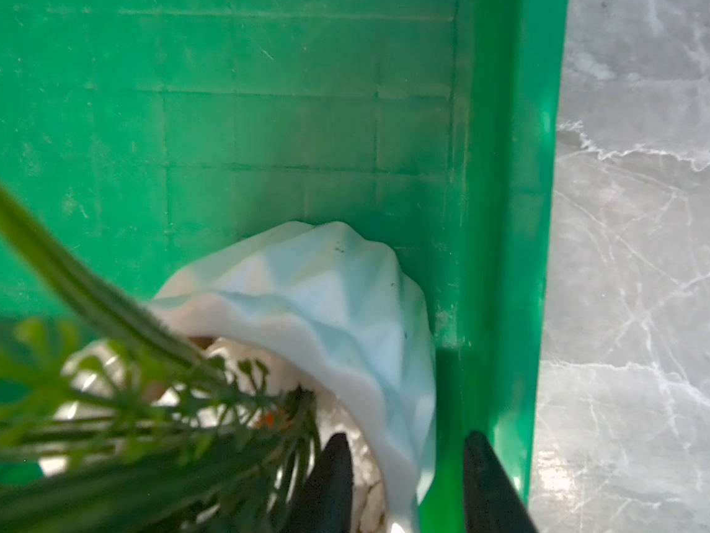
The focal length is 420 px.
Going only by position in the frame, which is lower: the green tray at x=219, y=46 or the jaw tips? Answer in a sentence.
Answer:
In the frame, the jaw tips appear lower than the green tray at x=219, y=46.
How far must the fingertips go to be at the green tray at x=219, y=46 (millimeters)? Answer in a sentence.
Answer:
The green tray is 147 mm away.
